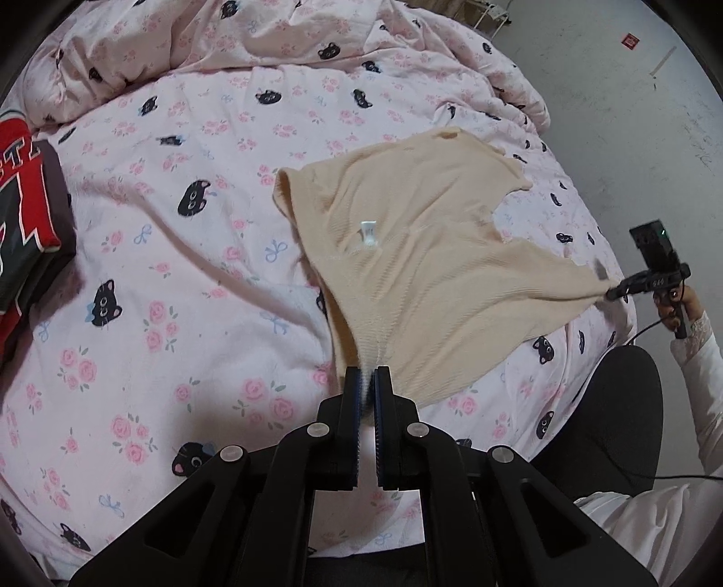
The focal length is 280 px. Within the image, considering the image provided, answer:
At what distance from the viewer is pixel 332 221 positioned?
0.630ft

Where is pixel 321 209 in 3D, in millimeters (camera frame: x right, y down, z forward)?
(-30, -71, 193)

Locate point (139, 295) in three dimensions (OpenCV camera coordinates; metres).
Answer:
(-0.136, -0.007, 0.130)

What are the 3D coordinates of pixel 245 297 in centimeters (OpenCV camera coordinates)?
(-6.8, -0.5, 15.3)

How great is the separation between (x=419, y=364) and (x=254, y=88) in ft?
1.16

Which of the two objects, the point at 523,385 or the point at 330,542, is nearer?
the point at 330,542

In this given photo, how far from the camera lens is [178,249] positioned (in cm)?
15.3

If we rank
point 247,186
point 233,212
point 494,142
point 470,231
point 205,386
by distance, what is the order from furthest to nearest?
point 494,142, point 470,231, point 247,186, point 233,212, point 205,386

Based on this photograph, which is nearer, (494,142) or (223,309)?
(223,309)

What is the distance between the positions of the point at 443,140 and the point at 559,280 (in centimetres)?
23.7

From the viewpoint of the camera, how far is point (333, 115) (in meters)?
0.28

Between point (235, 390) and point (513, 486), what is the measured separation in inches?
5.23

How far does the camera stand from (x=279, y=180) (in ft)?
0.64

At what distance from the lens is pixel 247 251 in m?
0.17

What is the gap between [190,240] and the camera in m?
0.14

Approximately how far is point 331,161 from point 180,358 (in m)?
0.20

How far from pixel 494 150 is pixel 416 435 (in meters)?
0.47

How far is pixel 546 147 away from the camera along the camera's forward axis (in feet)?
1.84

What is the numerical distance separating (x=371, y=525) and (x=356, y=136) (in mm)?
367

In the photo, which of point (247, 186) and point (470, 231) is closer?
point (247, 186)

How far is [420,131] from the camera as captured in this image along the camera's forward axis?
1.045 ft

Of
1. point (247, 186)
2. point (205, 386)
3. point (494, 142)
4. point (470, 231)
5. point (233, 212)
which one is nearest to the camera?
point (205, 386)

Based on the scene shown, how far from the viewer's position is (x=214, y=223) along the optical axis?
149 mm
